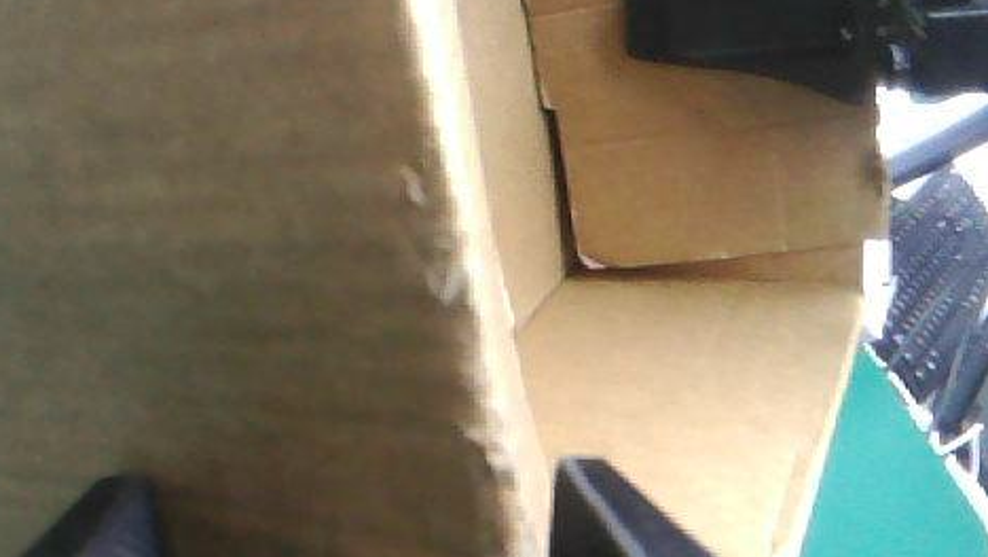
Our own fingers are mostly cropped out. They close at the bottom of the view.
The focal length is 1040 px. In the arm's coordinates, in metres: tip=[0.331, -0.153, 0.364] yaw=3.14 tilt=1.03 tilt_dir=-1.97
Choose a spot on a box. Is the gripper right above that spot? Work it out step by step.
Box: at (134, 128)
Going straight down, the gripper lands at: (354, 542)
Gap right in the image ≈ -0.038 m
Gap up in the image ≈ 0.029 m
Image right, in the arm's axes = (cos(yaw), sin(yaw)) = (cos(3.14), sin(3.14)) = (-1.000, 0.002)
Image up, in the arm's axes = (-sin(yaw), cos(yaw)) = (-0.002, -1.000)
Move = gap right × image right + gap up × image up = -0.038 × (-1.000, 0.002) + 0.029 × (-0.002, -1.000) = (0.038, -0.029) m
Target = tip + move = (0.331, -0.153) + (0.038, -0.029) = (0.369, -0.182) m
Distance to move = √(0.038² + (-0.029)²) = 0.048 m
Lined up (within 0.02 m)? 0.048 ≥ 0.02, so no
